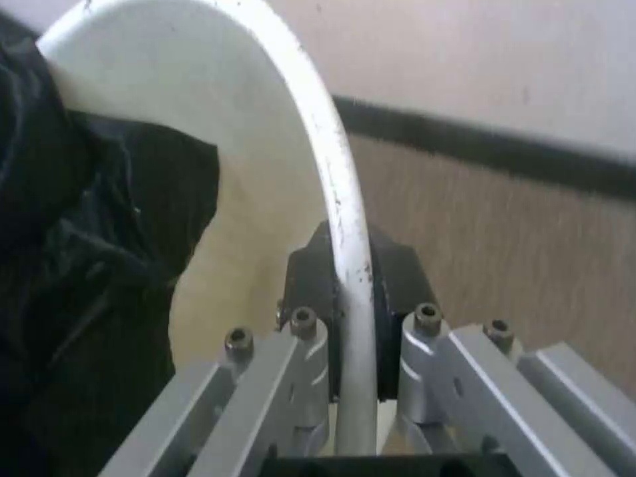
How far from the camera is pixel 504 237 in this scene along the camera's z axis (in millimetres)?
369

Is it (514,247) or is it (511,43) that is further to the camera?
(514,247)

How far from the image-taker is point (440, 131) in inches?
15.27

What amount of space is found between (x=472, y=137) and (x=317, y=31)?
0.20m

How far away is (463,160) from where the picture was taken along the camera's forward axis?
398 millimetres

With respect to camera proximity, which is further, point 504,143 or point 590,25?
point 504,143

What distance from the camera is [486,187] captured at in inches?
15.33

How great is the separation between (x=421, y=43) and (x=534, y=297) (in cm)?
23.3

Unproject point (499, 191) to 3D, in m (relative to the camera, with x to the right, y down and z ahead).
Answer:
(0.217, -0.042, 0.384)

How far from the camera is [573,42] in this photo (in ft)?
0.78

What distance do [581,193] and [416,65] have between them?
8.56 inches

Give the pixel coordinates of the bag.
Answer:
(85,239)

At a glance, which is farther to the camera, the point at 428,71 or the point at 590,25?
the point at 428,71

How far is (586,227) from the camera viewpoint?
35.0 centimetres

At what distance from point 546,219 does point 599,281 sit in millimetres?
67

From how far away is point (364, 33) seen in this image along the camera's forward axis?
0.33 m

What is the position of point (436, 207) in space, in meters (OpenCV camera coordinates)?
(0.146, -0.029, 0.400)

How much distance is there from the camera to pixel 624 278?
0.33 metres
